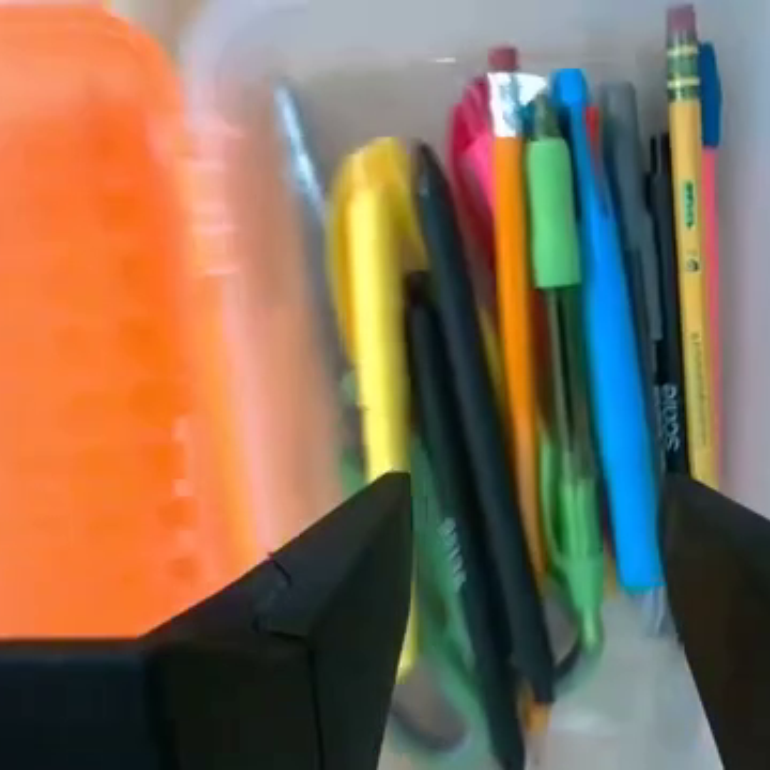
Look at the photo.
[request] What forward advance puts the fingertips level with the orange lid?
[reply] 6.5cm.
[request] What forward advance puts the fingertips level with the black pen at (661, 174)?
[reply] 8.1cm.
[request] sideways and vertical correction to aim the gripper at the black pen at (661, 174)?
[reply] Right by 3.3cm and up by 4.8cm.
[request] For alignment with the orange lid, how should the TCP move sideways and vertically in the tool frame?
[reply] Left by 13.9cm and down by 3.8cm.
